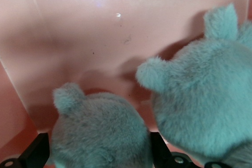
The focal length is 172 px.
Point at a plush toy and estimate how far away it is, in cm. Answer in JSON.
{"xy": [101, 139], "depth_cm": 11.8}
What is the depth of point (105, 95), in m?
0.14
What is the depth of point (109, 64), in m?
0.15
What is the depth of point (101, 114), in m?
0.13
